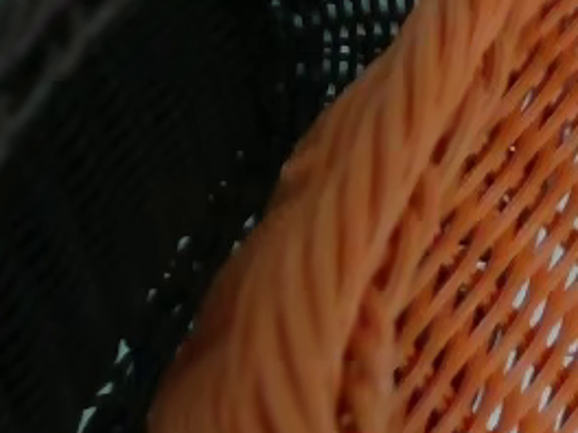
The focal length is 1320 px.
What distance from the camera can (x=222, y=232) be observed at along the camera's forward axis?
0.39 meters

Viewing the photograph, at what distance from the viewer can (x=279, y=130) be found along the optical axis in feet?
1.37

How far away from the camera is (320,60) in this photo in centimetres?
41.6

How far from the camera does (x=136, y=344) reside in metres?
0.35

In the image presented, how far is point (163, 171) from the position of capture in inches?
14.38

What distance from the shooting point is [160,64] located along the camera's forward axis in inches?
14.22

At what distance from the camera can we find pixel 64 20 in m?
0.18

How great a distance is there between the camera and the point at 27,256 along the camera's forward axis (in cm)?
31.5
